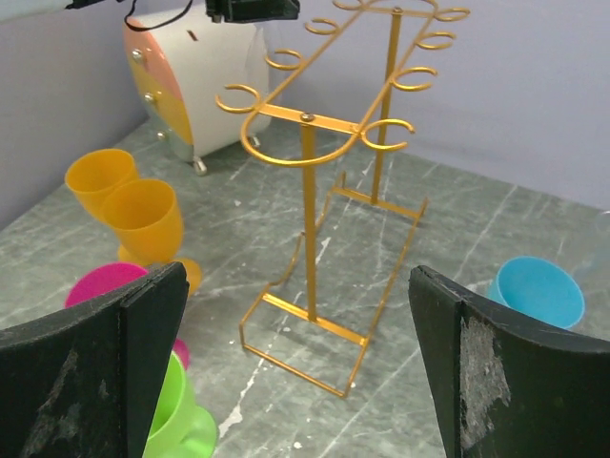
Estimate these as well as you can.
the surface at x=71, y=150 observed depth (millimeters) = 730
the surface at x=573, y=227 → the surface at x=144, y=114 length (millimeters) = 918
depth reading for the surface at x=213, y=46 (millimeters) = 578
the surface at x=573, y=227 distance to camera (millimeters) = 646
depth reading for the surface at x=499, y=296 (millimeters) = 365
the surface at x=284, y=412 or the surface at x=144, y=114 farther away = surface at x=144, y=114
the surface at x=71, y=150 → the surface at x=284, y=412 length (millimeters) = 644
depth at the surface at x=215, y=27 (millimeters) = 587
